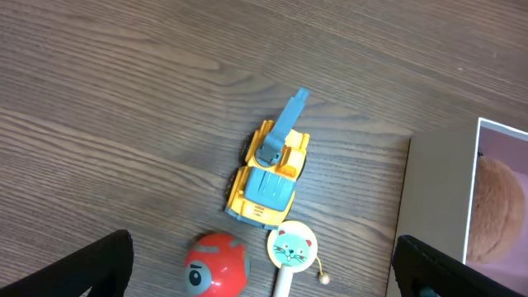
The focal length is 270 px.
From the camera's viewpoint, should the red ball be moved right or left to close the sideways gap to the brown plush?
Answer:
Right
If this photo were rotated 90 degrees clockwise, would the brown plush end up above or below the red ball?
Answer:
Below
